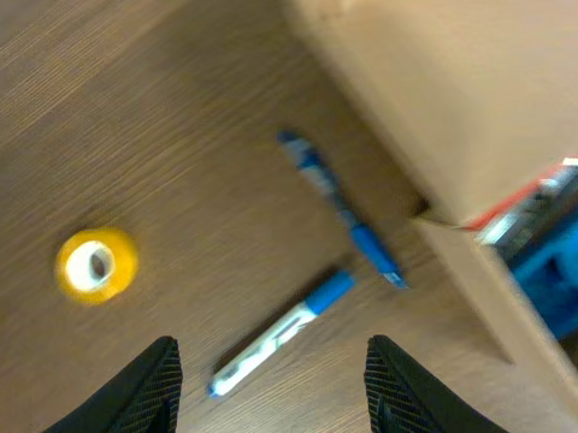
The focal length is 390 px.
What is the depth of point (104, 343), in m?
0.32
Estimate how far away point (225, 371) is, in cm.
29.6
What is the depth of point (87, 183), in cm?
31.3
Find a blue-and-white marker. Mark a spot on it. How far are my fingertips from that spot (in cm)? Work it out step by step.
Where the fingertips would meet: pixel (273, 355), depth ≈ 9.5 cm
Blue-and-white marker: pixel (334, 288), depth ≈ 28.4 cm
Ahead = object depth - fingertip depth = 28.4 - 9.5 = 18.9 cm
Right of the fingertips ≈ 4.2 cm
Down from the fingertips ≈ 1.7 cm
Straight-line distance = √(ahead² + right² + down²) = √(18.9² + 4.2² + 1.7²) = 19.4 cm
